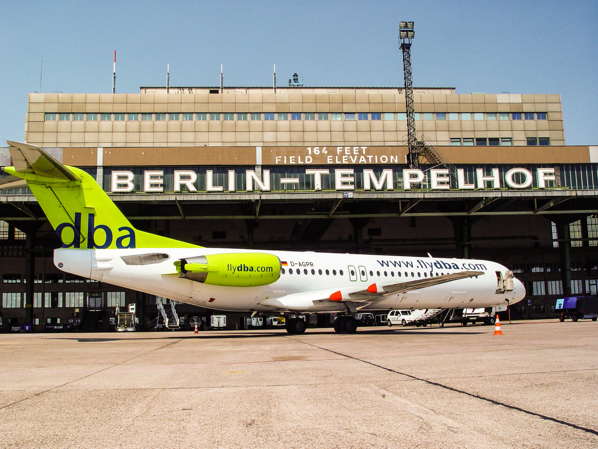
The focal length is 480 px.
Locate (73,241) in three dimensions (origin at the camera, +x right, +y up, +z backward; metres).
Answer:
(-8.97, -0.67, -19.17)

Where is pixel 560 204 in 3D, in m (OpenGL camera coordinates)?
(24.44, 1.89, -45.06)

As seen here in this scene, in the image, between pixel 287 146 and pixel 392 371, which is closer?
pixel 392 371

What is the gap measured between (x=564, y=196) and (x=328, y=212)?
63.2 ft

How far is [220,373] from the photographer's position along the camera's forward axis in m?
8.98

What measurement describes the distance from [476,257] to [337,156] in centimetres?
1861

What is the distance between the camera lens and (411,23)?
54.7 meters

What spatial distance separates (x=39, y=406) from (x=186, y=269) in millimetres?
13975

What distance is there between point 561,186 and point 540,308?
53.9ft

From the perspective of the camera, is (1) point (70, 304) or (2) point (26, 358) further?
(1) point (70, 304)

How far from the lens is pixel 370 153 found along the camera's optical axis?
5012cm

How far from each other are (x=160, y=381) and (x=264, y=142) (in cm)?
5453

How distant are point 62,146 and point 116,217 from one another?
4761cm

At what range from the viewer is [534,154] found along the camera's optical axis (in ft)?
165

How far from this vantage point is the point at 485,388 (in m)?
6.89

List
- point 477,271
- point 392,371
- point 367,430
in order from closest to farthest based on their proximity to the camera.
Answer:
point 367,430 < point 392,371 < point 477,271

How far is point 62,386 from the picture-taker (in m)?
7.48

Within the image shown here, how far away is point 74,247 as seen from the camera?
1923 cm

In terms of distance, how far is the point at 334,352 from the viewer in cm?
1291

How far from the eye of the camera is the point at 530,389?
6.79m

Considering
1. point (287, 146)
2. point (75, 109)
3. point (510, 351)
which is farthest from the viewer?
point (75, 109)

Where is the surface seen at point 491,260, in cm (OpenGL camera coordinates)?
(2090, -391, -5238)
